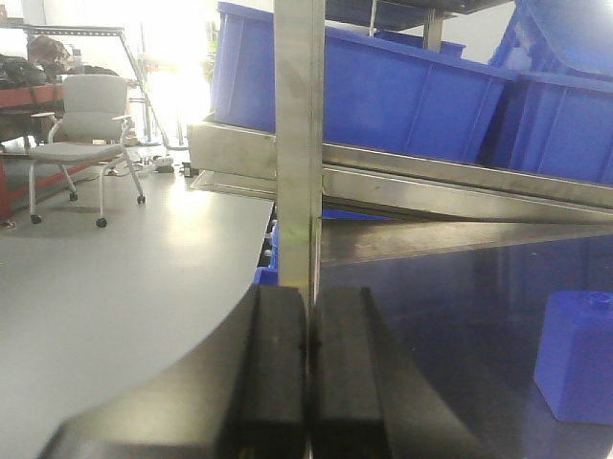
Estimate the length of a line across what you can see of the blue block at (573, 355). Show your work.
Real span ≈ 8.0 cm
Edge pixels: (573, 291), (573, 422)
Span in pixels = 422 − 291 = 131 px
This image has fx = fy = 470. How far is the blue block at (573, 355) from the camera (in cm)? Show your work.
Depth = focal length × real span / span in pixels = 470 × 8.0 / 131 = 28.7 cm
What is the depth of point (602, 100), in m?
0.687
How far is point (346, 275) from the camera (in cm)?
48.6
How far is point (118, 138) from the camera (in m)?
2.738
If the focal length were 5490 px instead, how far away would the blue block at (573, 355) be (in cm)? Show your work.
Depth = focal length × real span / span in pixels = 5490 × 8.0 / 131 = 335.3 cm
